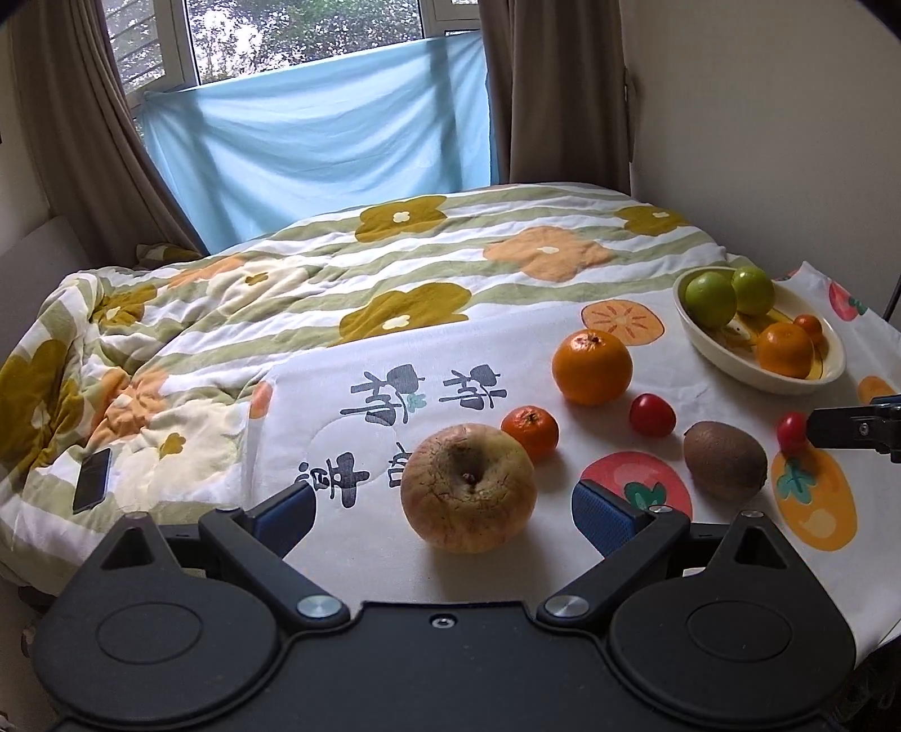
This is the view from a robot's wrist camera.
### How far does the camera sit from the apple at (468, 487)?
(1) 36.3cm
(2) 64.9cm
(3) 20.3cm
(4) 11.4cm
(3)

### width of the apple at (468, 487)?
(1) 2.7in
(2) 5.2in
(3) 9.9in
(1)

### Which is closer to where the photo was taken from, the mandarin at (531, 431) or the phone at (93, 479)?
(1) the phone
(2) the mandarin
(2)

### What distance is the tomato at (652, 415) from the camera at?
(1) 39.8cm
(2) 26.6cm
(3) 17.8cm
(2)

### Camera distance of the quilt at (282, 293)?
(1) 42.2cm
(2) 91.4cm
(2)

